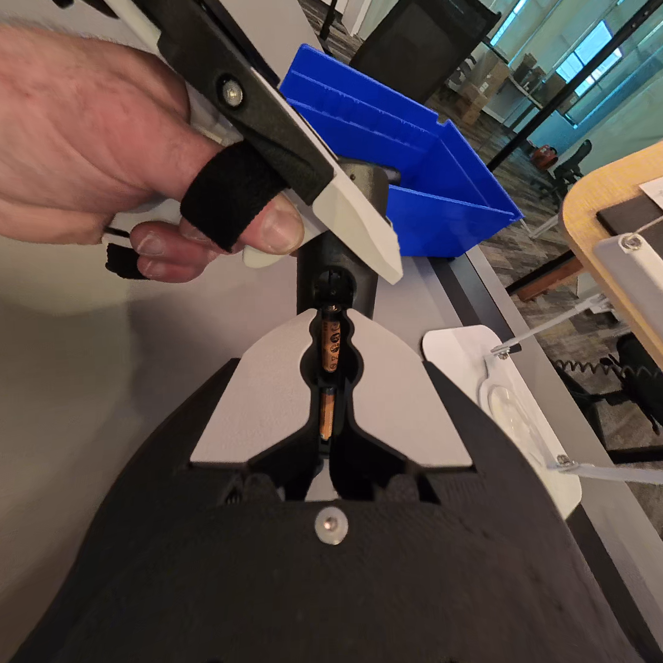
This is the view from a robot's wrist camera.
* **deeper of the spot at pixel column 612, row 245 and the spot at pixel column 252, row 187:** spot at pixel column 612, row 245
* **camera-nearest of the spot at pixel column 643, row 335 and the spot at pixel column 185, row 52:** spot at pixel column 185, row 52
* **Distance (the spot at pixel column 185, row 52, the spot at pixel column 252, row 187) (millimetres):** 36
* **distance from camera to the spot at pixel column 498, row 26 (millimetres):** 4438
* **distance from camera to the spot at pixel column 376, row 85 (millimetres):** 356
